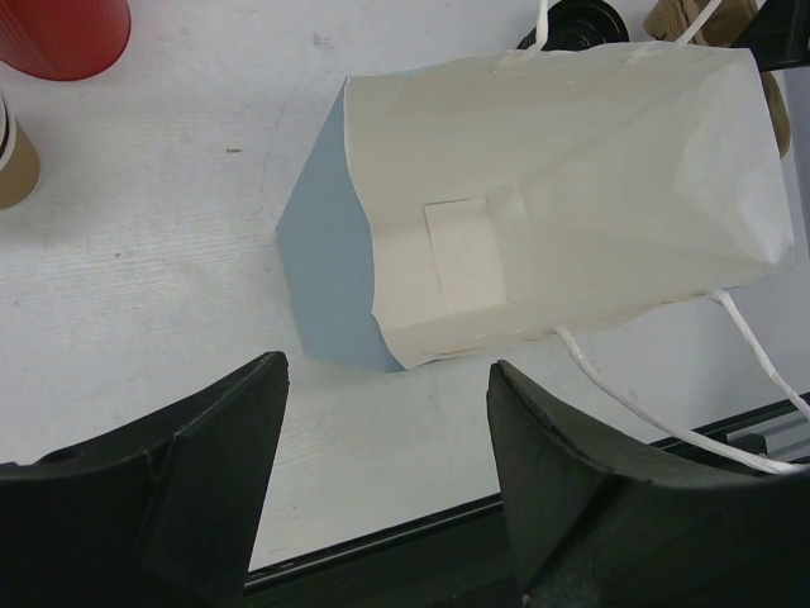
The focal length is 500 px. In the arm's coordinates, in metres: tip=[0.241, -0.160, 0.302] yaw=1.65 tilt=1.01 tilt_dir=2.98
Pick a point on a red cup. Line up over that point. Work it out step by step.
Red cup: pixel (52, 38)
Where the gripper would land: (277, 354)
Offset right in the image ≈ -0.157 m
Offset up in the image ≈ 0.205 m
Image right, in the arm's axes = (cos(yaw), sin(yaw)) = (cos(1.65), sin(1.65)) = (-0.079, 0.997)
Image up, in the arm's axes = (-sin(yaw), cos(yaw)) = (-0.997, -0.079)
Move = offset right × image right + offset up × image up = -0.157 × (-0.079, 0.997) + 0.205 × (-0.997, -0.079) = (-0.192, -0.173) m
Target = tip + move = (0.241, -0.160) + (-0.192, -0.173) = (0.049, -0.333) m
Distance to move = √((-0.192)² + (-0.173)²) = 0.258 m
Lined up before moving (within 0.02 m)? 0.258 ≥ 0.02, so no
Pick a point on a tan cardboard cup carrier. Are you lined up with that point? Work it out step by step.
Tan cardboard cup carrier: pixel (20, 152)
Where the gripper would land: (277, 354)
Offset right in the image ≈ -0.171 m
Offset up in the image ≈ 0.126 m
Image right, in the arm's axes = (cos(yaw), sin(yaw)) = (cos(1.65), sin(1.65)) = (-0.079, 0.997)
Image up, in the arm's axes = (-sin(yaw), cos(yaw)) = (-0.997, -0.079)
Move = offset right × image right + offset up × image up = -0.171 × (-0.079, 0.997) + 0.126 × (-0.997, -0.079) = (-0.112, -0.180) m
Target = tip + move = (0.241, -0.160) + (-0.112, -0.180) = (0.129, -0.340) m
Distance to move = √((-0.112)² + (-0.180)²) = 0.212 m
Lined up (within 0.02 m)? 0.212 ≥ 0.02, so no
